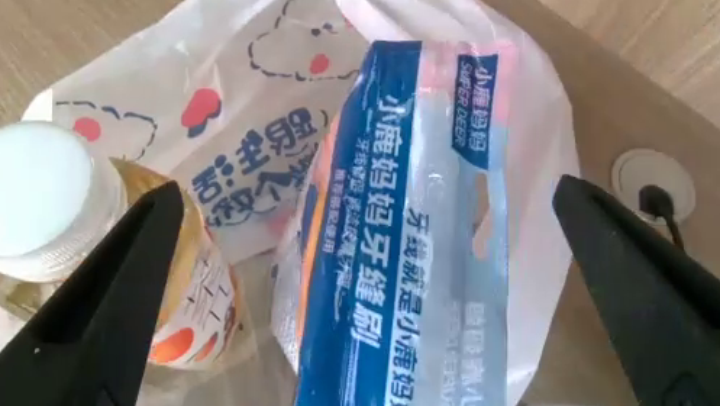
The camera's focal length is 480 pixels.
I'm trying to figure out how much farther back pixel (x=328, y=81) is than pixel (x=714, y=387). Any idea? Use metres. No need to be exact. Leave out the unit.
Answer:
0.21
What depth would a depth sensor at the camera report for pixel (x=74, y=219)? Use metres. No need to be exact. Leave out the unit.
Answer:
0.11
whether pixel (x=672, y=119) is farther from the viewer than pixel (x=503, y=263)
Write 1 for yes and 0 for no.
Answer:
1
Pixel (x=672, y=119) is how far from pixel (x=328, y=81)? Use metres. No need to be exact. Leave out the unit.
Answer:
0.26
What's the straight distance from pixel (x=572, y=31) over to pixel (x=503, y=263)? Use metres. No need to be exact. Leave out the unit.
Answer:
0.29
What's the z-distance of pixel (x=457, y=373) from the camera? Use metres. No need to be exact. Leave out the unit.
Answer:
0.14
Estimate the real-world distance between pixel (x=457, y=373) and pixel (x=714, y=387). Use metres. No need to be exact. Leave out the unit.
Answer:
0.08
